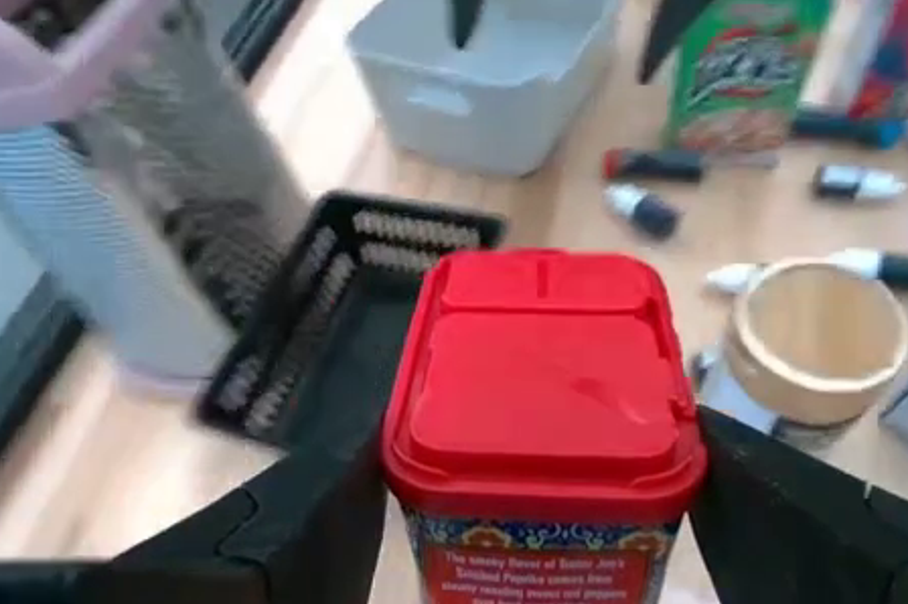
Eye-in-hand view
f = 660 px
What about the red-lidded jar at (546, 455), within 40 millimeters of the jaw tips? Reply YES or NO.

YES

